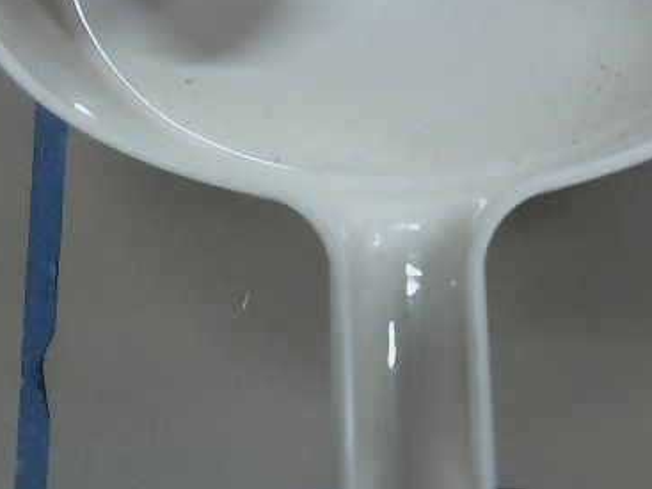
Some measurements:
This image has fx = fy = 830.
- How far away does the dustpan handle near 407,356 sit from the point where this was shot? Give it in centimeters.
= 16.1
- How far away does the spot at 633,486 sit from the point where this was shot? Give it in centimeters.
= 23.6
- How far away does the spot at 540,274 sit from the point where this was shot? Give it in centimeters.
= 23.8
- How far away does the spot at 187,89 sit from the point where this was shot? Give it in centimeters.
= 23.0
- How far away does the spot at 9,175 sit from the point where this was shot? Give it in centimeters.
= 25.5
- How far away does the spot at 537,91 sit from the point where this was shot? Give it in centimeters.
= 22.4
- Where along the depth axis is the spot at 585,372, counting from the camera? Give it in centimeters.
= 23.7
